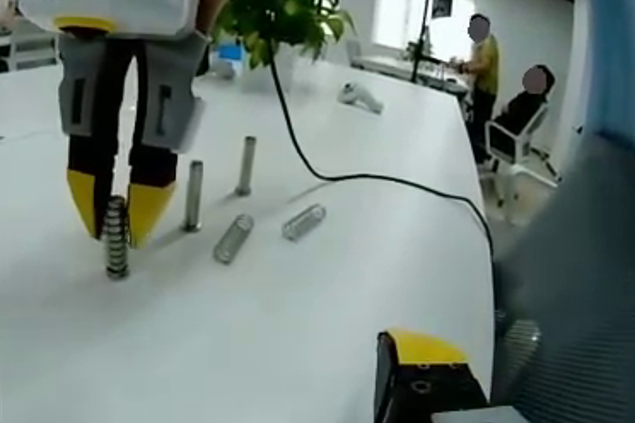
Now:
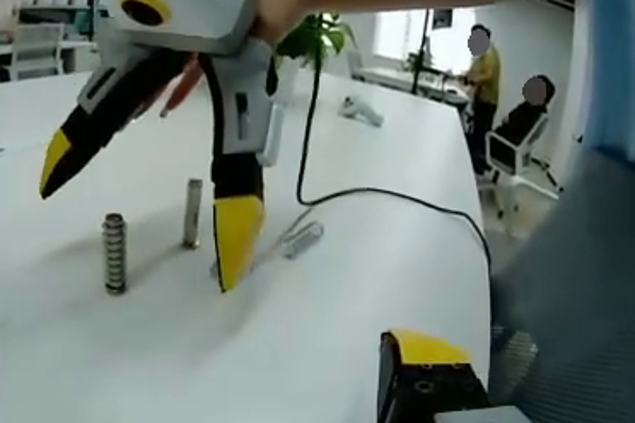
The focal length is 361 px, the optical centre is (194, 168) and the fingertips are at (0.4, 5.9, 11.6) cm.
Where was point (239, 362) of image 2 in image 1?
[241, 348]
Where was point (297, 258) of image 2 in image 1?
[299, 241]
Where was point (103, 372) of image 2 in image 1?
[104, 360]
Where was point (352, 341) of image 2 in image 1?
[354, 328]
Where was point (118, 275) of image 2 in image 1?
[120, 258]
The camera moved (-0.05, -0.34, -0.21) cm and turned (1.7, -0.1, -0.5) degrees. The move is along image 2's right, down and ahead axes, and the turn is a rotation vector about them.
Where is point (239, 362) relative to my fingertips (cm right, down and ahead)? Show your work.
Same point in image 1: (241, 348)
Lens distortion: too large to triangulate
Depth by eye: about 18.6 cm
Right of the camera: about 2.6 cm
Down from the camera: about 11.2 cm
From the fingertips = (right, down, depth) - fingertips = (2.6, 11.2, 18.6) - (0.4, 5.9, 11.6) = (2.2, 5.3, 7.0) cm
Between the fingers? no
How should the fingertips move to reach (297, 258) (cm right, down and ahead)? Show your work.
Same point in image 1: (299, 241)
Lens distortion: small
With the camera's turn undone = (299, 241) rotated by (-1.7, 0.1, 0.5) degrees = (300, 253)
Parallax in y = 253 - 258 = -5 px, too small to triangulate
Depth by eye: about 28.8 cm
Right of the camera: about 8.7 cm
Down from the camera: about 7.6 cm
From the fingertips = (right, down, depth) - fingertips = (8.7, 7.6, 28.8) - (0.4, 5.9, 11.6) = (8.3, 1.7, 17.2) cm
Between the fingers? no
